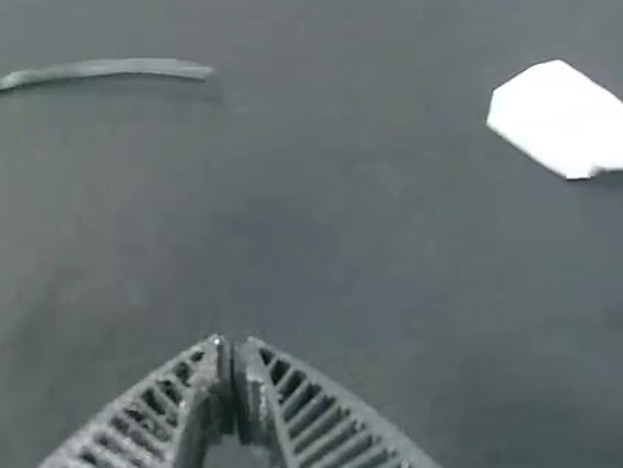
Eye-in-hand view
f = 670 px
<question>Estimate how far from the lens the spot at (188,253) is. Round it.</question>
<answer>roughly 26 cm</answer>
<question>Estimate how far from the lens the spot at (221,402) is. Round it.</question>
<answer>roughly 12 cm</answer>
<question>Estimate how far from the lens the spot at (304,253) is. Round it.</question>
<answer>roughly 26 cm</answer>
